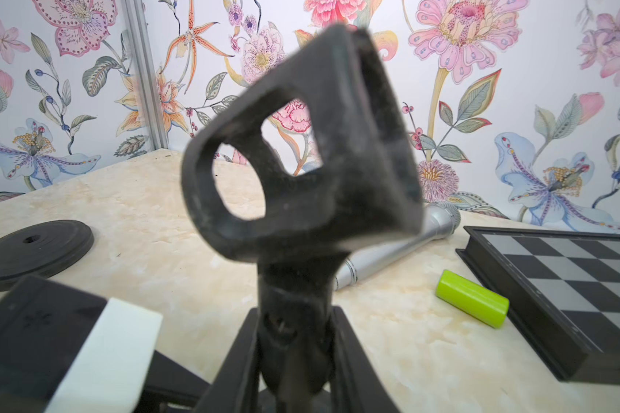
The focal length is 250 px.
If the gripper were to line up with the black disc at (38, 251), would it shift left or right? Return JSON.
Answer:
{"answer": "left"}
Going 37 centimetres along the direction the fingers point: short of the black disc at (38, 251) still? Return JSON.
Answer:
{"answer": false}
